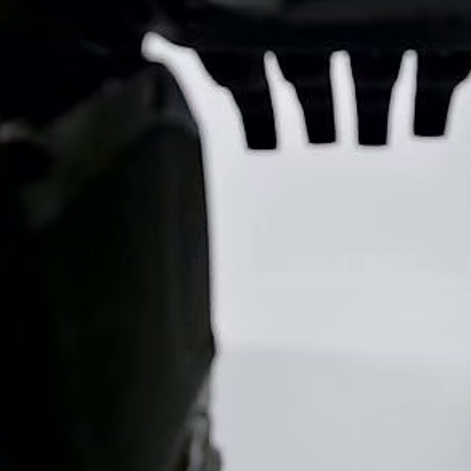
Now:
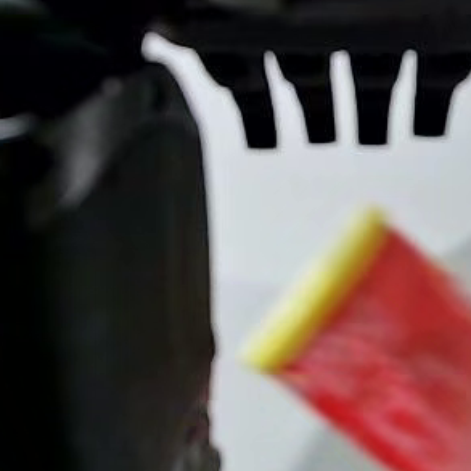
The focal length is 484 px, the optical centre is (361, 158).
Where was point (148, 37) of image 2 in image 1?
on the gripper
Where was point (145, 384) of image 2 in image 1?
on the gripper
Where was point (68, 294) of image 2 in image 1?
on the gripper
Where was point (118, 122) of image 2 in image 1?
on the gripper
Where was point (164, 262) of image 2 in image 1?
on the gripper
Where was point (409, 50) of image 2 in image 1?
on the gripper
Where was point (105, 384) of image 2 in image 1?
on the gripper
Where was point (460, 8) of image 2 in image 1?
on the gripper
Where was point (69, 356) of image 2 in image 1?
on the gripper
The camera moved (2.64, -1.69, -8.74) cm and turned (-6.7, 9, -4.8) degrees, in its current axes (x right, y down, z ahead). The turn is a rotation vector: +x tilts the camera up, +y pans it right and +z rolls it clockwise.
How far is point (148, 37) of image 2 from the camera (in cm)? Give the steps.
Same point in image 1: it moves with the camera, so can't triangulate
Depth by eye ≈ 6.3 cm
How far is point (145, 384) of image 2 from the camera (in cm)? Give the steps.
Same point in image 1: it moves with the camera, so can't triangulate
Depth by eye ≈ 6.9 cm
